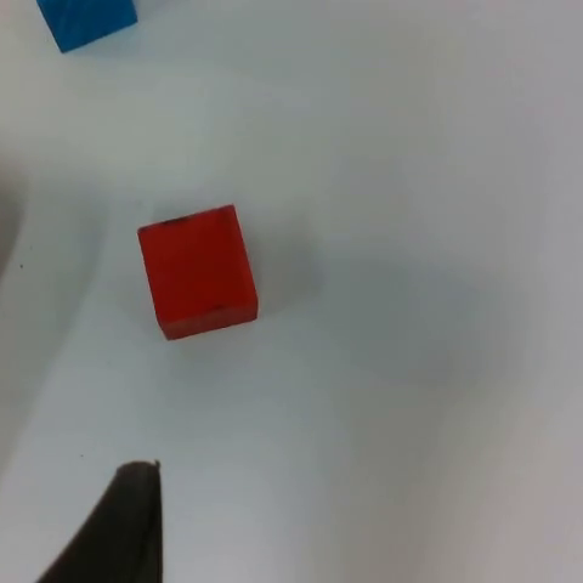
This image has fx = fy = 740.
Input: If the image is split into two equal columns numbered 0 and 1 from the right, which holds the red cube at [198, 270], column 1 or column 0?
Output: Column 1.
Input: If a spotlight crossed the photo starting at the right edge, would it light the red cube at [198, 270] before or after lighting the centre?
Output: After.
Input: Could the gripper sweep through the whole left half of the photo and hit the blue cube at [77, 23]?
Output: Yes.
